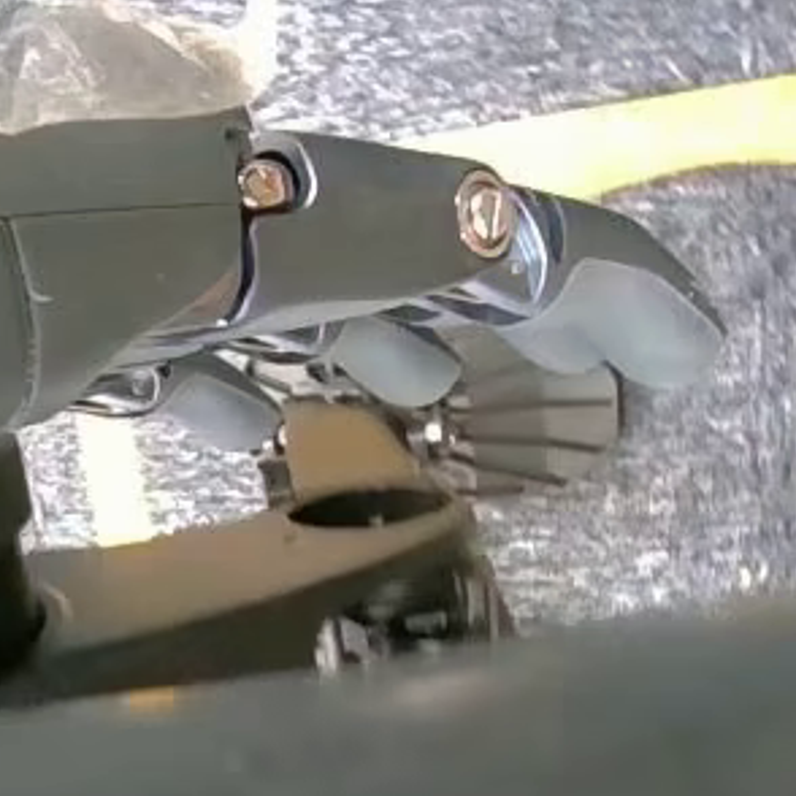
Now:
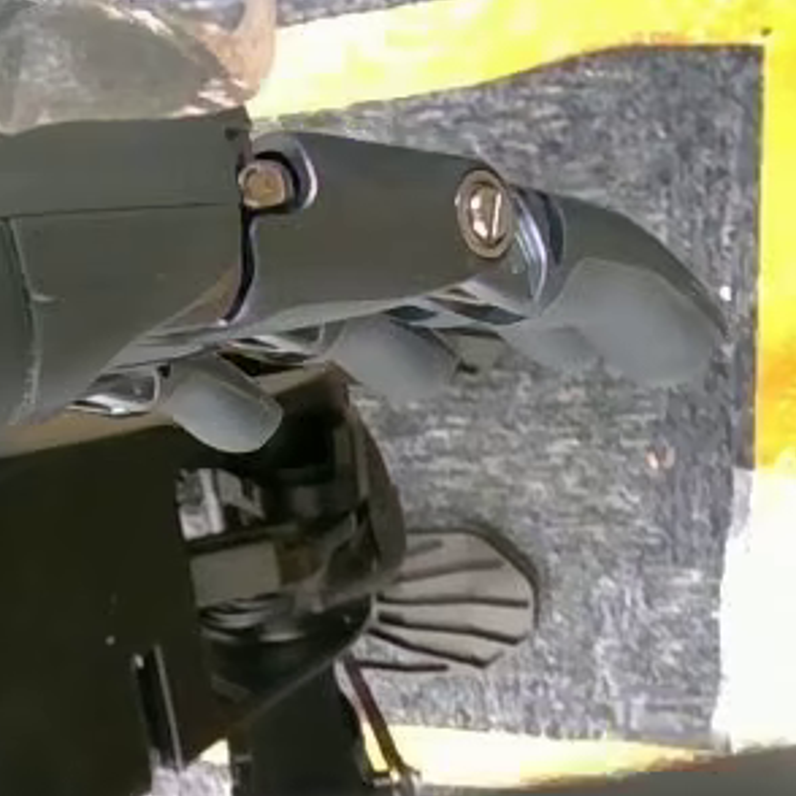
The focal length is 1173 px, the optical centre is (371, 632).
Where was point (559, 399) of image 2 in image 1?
[647, 511]
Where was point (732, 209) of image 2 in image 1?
out of view
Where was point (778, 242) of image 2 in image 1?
out of view
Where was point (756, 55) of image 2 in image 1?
out of view
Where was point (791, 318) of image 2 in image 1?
out of view
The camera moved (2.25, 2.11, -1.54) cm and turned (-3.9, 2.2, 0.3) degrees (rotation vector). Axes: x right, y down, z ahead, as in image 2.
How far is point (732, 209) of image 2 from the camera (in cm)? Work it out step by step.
Same point in image 1: out of view, so can't triangulate
Depth ≈ 60.5 cm
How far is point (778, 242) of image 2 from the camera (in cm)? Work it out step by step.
Same point in image 1: out of view, so can't triangulate
Depth ≈ 60.4 cm
